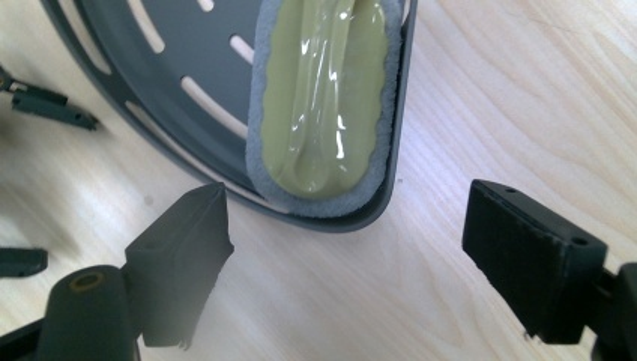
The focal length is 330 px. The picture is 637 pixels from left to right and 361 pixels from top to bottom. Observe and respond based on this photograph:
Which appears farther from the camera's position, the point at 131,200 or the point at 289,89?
the point at 131,200

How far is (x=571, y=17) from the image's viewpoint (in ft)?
0.634

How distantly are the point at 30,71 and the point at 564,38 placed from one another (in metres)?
0.337

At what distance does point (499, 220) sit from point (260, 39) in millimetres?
155

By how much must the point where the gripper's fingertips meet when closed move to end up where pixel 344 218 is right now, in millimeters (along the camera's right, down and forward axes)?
(6, 15, 67)

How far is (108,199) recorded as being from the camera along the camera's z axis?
216 millimetres

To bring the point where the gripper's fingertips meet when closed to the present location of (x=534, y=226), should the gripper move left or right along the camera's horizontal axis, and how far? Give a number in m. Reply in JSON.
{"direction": "right", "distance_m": 0.039}

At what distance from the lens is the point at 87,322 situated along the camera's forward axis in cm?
5.2

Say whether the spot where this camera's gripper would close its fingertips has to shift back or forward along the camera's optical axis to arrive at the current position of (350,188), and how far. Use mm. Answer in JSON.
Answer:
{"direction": "forward", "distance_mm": 62}

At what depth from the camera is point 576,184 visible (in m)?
0.201

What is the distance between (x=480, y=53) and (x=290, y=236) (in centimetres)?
16.3

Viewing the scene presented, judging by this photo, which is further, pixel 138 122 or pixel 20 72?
pixel 20 72

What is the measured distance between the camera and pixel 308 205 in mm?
181

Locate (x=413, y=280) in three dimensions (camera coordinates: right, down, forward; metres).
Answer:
(0.062, 0.065, 0.210)

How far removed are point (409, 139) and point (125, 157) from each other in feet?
0.603

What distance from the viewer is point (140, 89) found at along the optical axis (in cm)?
20.8

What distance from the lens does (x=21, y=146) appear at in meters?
0.217

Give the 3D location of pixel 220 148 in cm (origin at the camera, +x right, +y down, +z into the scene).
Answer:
(-6.2, -2.0, 20.8)

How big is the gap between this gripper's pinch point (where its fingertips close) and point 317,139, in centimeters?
5.9

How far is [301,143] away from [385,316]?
129mm

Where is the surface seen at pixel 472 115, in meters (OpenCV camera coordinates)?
(0.095, -0.040, 0.201)

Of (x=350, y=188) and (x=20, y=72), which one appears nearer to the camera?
(x=350, y=188)

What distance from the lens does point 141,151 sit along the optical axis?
0.696ft

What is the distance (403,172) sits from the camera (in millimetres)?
205

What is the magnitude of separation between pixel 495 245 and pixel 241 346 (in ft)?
0.628
